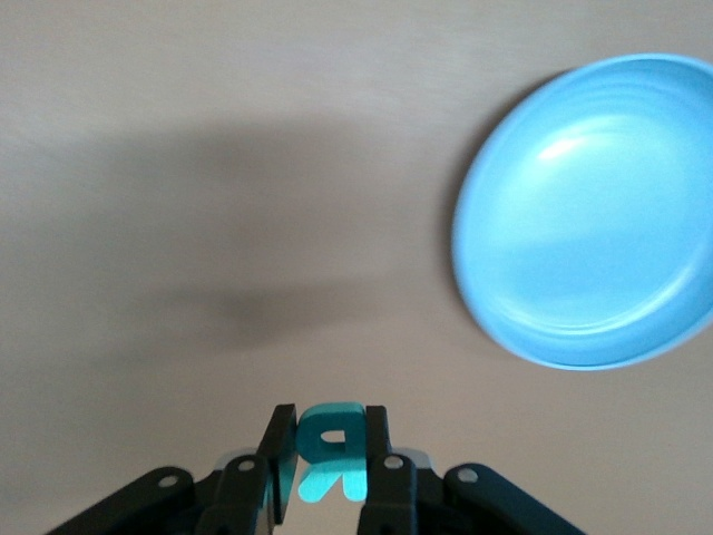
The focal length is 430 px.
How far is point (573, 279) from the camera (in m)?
0.293
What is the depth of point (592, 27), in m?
0.247
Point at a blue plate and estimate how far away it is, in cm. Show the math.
Location: (583, 222)
Edges: (582, 68), (582, 369)
Apparent size = 369 - 68 = 301 px
Physical size ≈ 19.1 cm
Depth = focal length * physical size / apparent size = 430 * 19.1 / 301 = 27.3 cm
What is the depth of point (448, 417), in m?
0.333
